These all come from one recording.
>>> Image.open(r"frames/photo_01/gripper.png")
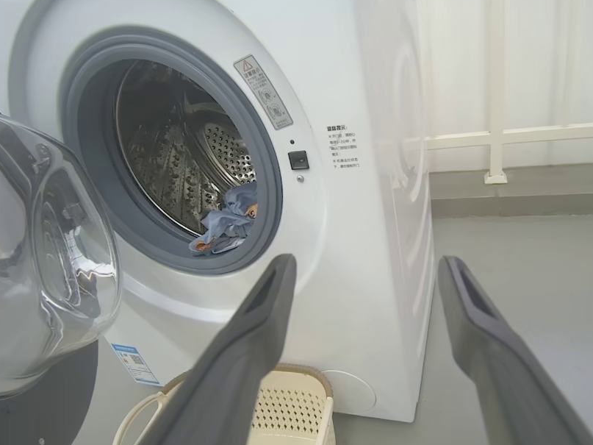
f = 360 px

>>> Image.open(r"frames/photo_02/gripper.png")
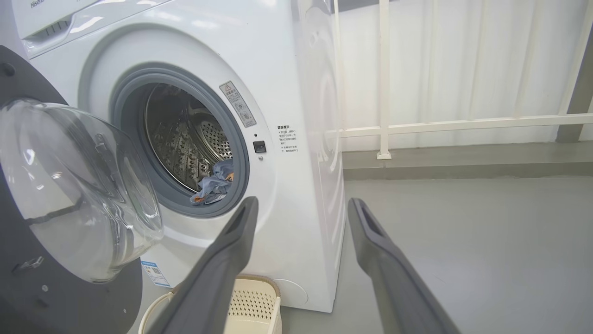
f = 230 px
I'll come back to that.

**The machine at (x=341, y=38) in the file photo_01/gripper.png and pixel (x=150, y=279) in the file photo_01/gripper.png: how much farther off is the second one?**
303 millimeters

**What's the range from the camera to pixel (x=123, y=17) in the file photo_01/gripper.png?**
432 millimeters

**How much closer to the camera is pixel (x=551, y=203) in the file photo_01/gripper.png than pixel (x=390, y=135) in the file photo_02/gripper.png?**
295 millimeters

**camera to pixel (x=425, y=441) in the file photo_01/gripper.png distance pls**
529 millimeters

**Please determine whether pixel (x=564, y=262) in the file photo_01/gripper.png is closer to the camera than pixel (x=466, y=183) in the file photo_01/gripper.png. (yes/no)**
yes

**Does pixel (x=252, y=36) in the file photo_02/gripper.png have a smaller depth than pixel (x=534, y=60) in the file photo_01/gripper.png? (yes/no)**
yes

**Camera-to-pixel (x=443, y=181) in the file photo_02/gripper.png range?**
1069 millimeters

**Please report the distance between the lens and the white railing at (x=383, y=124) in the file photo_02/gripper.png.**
1179 millimeters

